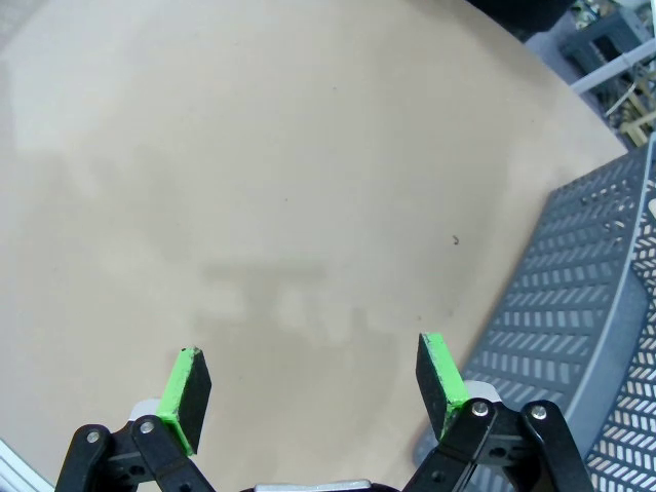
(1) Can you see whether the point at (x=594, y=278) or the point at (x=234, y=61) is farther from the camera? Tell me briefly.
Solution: the point at (x=234, y=61)
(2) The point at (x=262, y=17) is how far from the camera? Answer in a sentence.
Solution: It's about 27.5 centimetres away.
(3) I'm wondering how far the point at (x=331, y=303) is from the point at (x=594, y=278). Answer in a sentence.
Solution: The distance is about 17.4 centimetres.
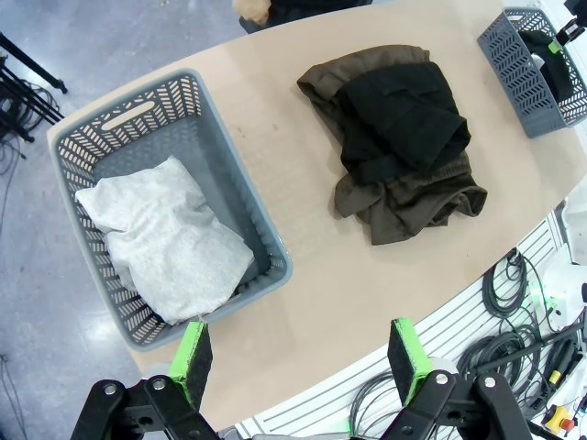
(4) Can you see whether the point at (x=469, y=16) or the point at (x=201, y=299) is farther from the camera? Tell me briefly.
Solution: the point at (x=469, y=16)
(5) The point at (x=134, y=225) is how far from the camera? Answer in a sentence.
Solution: It's about 35.6 centimetres away.
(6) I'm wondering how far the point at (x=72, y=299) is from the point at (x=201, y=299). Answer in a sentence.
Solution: The distance is about 122.5 centimetres.
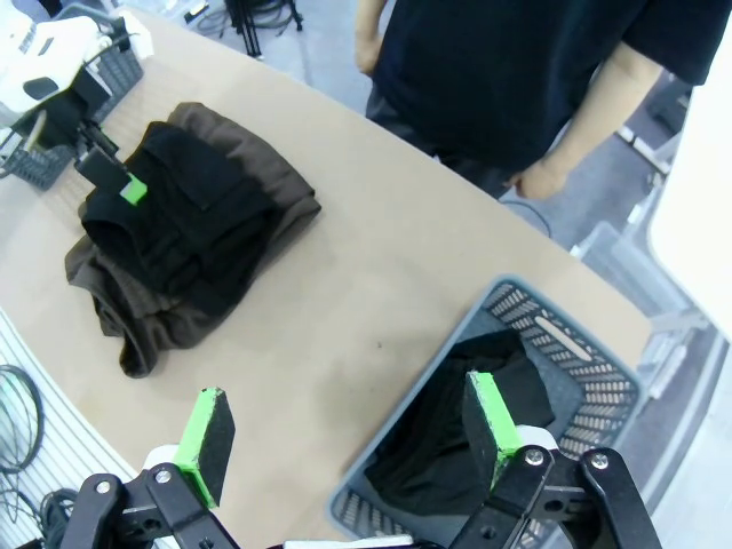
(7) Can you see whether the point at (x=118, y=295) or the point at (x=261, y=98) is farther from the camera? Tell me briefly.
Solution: the point at (x=261, y=98)
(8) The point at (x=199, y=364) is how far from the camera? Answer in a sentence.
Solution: It's about 50.3 centimetres away.
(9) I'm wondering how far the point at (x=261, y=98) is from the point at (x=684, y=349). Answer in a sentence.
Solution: The distance is about 174.4 centimetres.
